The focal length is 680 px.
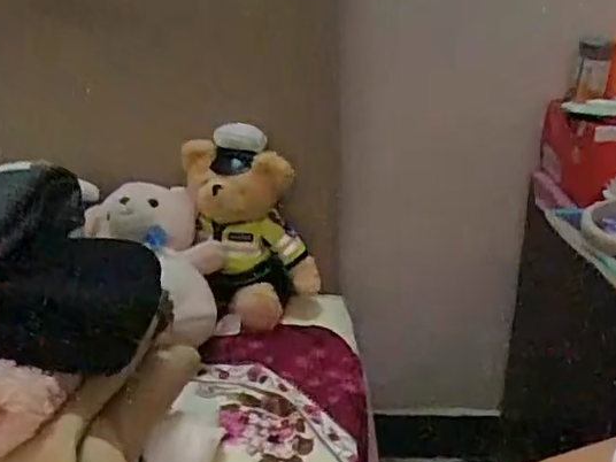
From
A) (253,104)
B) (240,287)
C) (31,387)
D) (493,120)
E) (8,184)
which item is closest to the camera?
(31,387)

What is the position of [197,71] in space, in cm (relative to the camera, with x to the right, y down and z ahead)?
(-13.1, -18.9, 82.2)

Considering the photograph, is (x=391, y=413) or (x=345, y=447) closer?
(x=345, y=447)

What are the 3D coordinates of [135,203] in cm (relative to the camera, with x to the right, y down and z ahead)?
(-21.7, -3.4, 87.8)

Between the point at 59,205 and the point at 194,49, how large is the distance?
252mm

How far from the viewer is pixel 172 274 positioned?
2.725 ft

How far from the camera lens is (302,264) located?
0.957 meters

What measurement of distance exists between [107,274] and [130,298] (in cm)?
3.2

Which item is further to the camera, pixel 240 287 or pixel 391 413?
pixel 391 413

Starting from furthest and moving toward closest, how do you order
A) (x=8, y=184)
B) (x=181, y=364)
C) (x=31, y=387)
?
1. (x=181, y=364)
2. (x=8, y=184)
3. (x=31, y=387)

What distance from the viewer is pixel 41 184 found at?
0.621 meters

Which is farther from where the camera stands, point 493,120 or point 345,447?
point 493,120

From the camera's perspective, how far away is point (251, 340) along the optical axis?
2.841 ft

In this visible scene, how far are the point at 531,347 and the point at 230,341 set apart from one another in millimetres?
370

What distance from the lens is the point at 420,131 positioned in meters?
0.955

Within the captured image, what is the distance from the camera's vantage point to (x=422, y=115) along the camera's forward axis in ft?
2.959

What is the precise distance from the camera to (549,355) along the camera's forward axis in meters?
0.801

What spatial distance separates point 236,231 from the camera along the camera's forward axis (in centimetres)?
93.9

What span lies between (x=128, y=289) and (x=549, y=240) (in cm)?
45.8

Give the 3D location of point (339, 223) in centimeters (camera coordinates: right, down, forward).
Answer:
(4.9, -1.2, 105.5)

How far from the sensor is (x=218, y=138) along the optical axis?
3.089 ft

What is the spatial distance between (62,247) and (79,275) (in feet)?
0.099

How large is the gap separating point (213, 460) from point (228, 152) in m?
0.413
